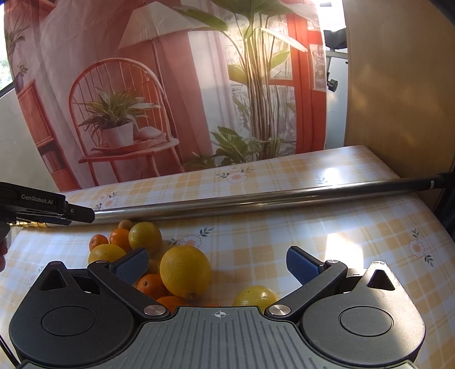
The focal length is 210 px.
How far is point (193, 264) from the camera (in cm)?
20.6
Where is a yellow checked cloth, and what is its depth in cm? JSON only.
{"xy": [394, 230], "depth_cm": 22.8}
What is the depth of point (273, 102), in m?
0.575
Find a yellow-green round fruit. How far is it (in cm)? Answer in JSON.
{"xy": [144, 235], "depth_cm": 26.5}
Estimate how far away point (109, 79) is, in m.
0.555
